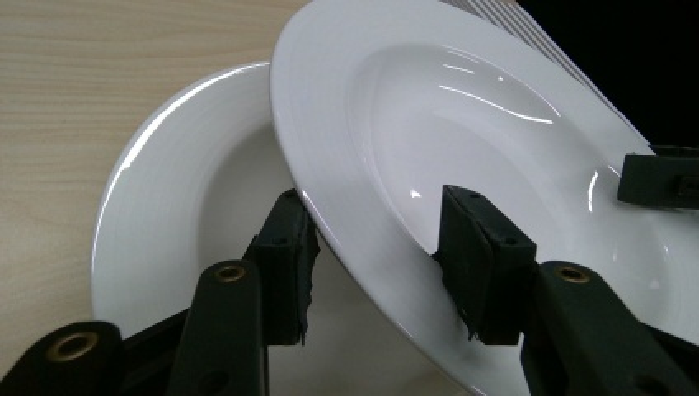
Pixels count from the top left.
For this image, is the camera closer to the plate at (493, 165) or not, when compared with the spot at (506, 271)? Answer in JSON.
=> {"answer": false}
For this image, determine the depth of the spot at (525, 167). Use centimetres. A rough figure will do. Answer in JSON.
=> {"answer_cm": 19}
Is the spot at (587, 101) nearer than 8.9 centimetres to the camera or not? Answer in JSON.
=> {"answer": false}
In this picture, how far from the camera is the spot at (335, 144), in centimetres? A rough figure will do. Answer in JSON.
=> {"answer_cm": 10}
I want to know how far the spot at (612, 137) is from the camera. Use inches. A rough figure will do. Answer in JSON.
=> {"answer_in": 8}
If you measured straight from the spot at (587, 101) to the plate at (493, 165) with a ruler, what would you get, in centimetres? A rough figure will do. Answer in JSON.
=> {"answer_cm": 8}
